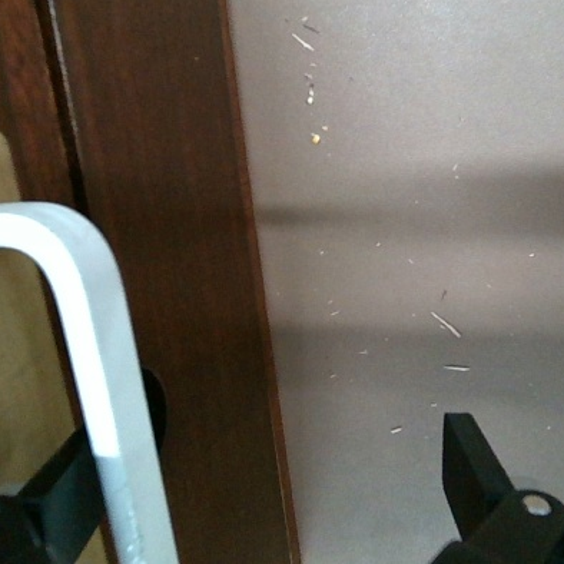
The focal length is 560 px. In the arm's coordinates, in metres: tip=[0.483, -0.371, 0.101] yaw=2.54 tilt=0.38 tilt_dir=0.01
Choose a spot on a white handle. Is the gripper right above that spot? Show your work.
White handle: at (72, 252)
Going straight down, the gripper lands at: (363, 290)
Gap right in the image ≈ -0.024 m
Gap up in the image ≈ 0.071 m
Image right, in the arm's axes = (cos(yaw), sin(yaw)) = (cos(2.54), sin(2.54)) = (-0.824, 0.566)
Image up, in the arm's axes = (-sin(yaw), cos(yaw)) = (-0.566, -0.824)
Move = gap right × image right + gap up × image up = -0.024 × (-0.824, 0.566) + 0.071 × (-0.566, -0.824) = (-0.020, -0.072) m
New position = tip + move = (0.483, -0.371) + (-0.020, -0.072) = (0.463, -0.443) m
Length of the move = √((-0.020)² + (-0.072)²) = 0.075 m
Lined up (within 0.02 m)? 0.075 ≥ 0.02, so no
